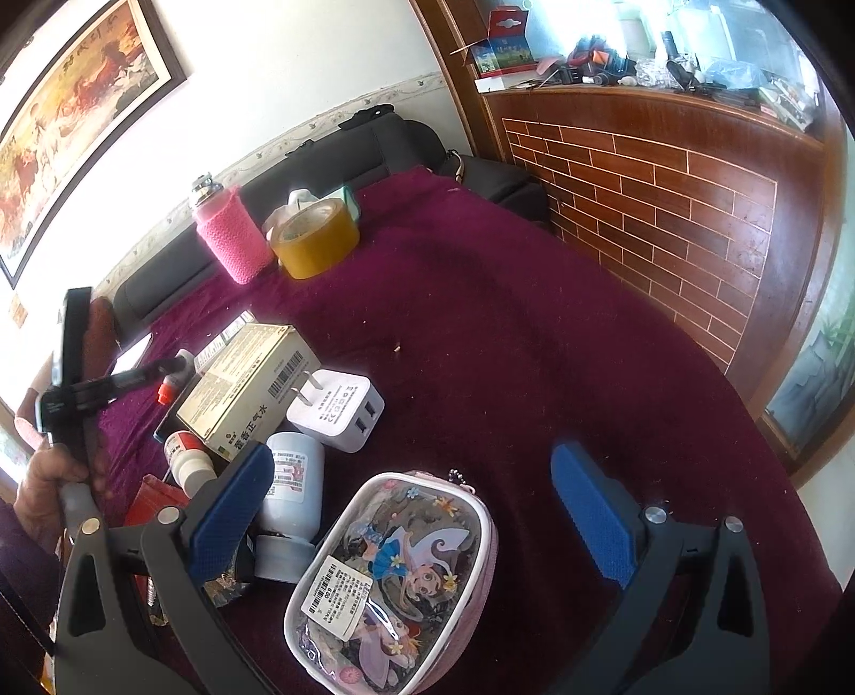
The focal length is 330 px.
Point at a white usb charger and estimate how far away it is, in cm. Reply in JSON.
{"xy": [337, 409], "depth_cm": 16.8}
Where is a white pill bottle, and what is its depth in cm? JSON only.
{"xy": [294, 481], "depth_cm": 14.2}
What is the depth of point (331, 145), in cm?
119.3
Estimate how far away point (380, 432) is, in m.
0.175
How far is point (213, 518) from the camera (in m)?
0.064
